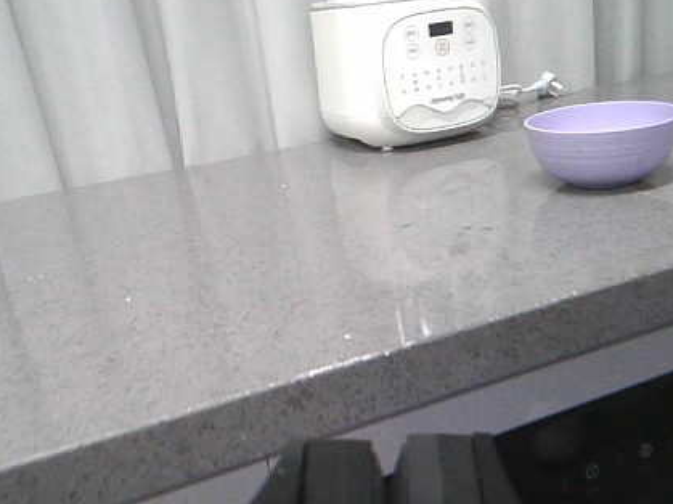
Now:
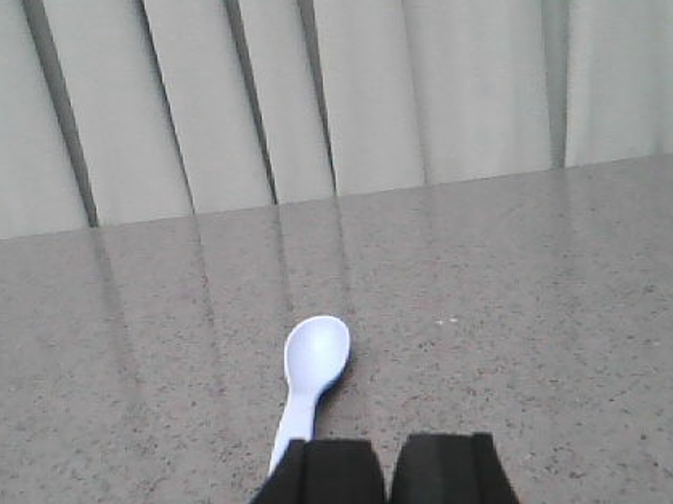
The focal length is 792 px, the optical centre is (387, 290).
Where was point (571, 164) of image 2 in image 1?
[188, 165]
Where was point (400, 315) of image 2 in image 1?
[3, 277]
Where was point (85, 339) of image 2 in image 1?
out of view
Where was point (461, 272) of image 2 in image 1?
[64, 245]
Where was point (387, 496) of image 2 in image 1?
on the gripper
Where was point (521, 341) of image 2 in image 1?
[87, 281]
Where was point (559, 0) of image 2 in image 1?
[157, 34]
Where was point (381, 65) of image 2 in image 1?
[6, 89]
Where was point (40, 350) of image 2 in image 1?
out of view
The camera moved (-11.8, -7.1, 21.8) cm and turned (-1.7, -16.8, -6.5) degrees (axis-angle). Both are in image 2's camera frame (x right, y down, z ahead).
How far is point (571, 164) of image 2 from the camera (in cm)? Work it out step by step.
Same point in image 1: (188, 165)
Lens distortion: small
Corrected for the turn = (188, 165) rotated by (1.7, 16.8, 6.5) degrees = (440, 136)
Shift in x = 440 − 571 = -131 px
Pixels from centre = 440 − 387 = 53 px
Depth = (focal length × move right − pixels from centre × move ahead) ÷ shift = (792 × (-11.8) − 53 × 21.8) ÷ (-131) = (-9345.6 − 1155.4) ÷ (-131) = -10501 ÷ (-131) = 80.2 cm
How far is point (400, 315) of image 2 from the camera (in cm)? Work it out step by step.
Same point in image 1: (3, 277)
Lens distortion: small
Corrected for the turn = (3, 277) rotated by (1.7, 16.8, 6.5) degrees = (265, 228)
Shift in x = 265 − 400 = -135 px
Pixels from centre = 265 − 387 = -122 px
Depth = (focal length × move right − pixels from centre × move ahead) ÷ shift = (792 × (-11.8) − (-122) × 21.8) ÷ (-135) = (-9345.6 − (-2659.6)) ÷ (-135) = -6686 ÷ (-135) = 49.5 cm
